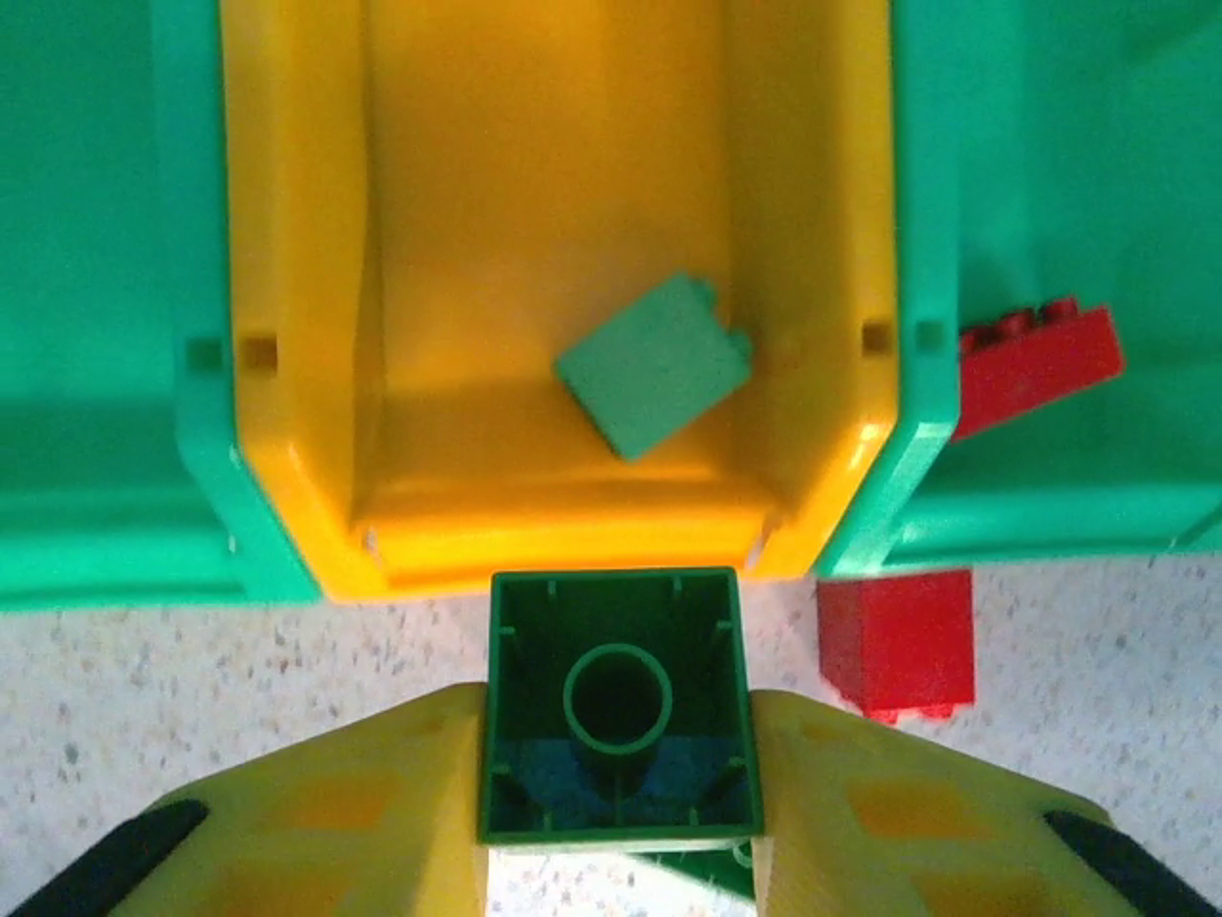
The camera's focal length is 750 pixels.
[request] narrower than 1.9 centimeters, the square green brick?
[reply] no
[request] Please tell me whether the square green brick or the yellow bin is farther from the camera.
[reply] yellow bin
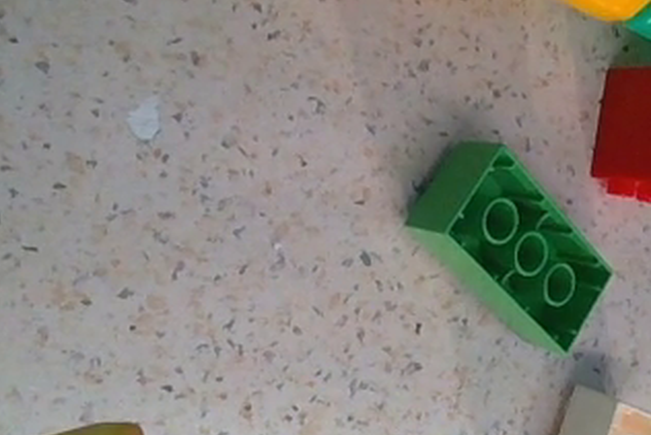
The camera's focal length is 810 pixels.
[request] narrower than 8 centimeters, the green brick?
[reply] yes
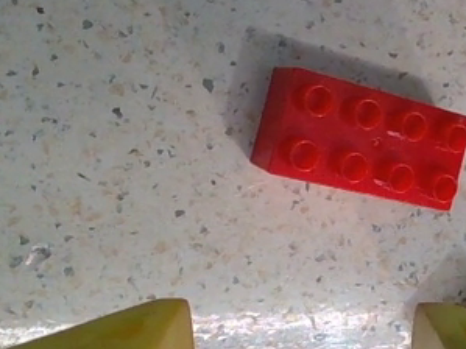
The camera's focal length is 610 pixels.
[request] narrower than 5 centimeters, the red lego?
[reply] yes
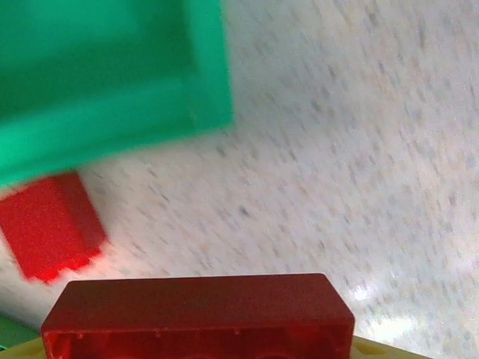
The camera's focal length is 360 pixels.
[request] narrower than 2.6 centimeters, the small red brick at pixel 48,226?
[reply] no
